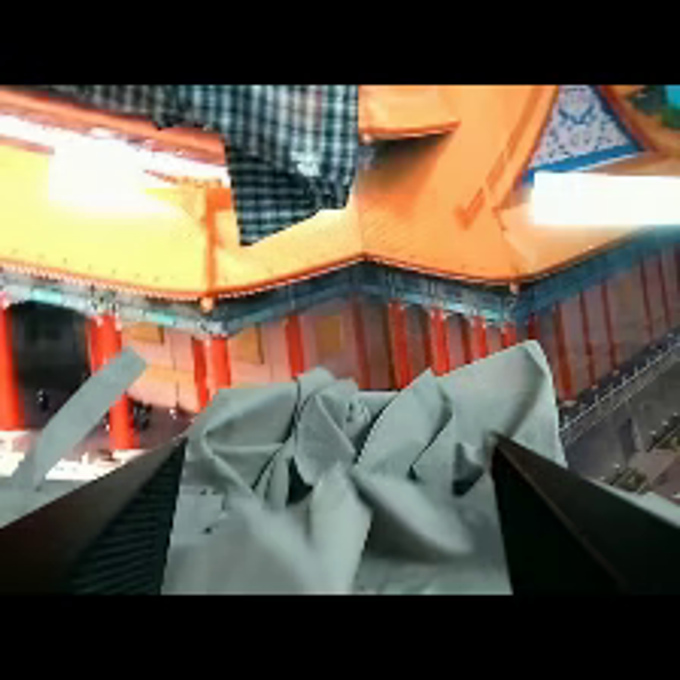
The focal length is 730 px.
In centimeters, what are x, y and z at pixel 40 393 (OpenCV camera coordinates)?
(-17.4, 2.6, 46.0)

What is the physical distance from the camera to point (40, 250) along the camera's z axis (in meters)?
0.47

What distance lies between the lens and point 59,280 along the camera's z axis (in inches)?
18.48

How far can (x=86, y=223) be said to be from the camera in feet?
1.57

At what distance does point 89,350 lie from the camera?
0.47 m

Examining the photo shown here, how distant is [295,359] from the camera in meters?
0.53

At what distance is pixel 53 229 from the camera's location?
1.538 ft

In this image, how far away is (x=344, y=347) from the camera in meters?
0.55

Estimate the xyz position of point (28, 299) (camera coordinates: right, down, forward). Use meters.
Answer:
(-0.182, -0.033, 0.461)

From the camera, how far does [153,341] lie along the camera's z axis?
491 millimetres

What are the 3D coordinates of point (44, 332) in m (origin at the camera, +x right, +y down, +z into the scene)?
(-0.174, -0.012, 0.464)

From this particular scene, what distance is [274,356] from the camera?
0.53 m
